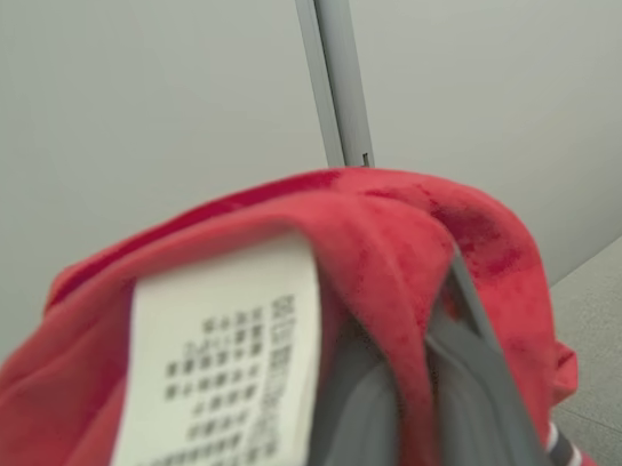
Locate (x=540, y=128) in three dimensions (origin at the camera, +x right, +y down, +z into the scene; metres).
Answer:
(0.420, -0.194, 0.968)

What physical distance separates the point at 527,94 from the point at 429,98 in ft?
0.82

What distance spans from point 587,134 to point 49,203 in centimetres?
96.2

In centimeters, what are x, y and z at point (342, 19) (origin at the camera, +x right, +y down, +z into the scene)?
(4.0, -27.0, 70.1)

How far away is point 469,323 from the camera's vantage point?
2.88 inches

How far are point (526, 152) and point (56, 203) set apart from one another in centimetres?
73.9

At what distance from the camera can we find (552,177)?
3.328ft

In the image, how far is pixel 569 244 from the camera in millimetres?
1090

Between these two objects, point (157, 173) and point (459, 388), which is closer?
point (459, 388)

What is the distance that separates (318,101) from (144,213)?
0.803 feet

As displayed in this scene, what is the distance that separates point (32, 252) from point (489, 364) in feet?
1.83

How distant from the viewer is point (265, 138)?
2.191 ft

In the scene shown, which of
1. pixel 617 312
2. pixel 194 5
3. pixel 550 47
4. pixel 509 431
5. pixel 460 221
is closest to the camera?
pixel 509 431

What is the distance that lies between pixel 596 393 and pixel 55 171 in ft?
1.69

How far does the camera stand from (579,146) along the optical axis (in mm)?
1051

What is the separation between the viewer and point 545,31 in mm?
930

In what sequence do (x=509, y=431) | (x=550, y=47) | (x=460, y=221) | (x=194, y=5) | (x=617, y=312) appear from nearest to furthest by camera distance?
(x=509, y=431), (x=460, y=221), (x=617, y=312), (x=194, y=5), (x=550, y=47)

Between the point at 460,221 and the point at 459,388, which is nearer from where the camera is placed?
the point at 459,388

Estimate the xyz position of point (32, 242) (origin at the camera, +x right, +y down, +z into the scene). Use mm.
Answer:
(-243, 8, 555)

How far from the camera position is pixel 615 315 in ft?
1.64

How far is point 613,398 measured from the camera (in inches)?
16.56

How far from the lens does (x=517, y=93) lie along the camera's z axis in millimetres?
912
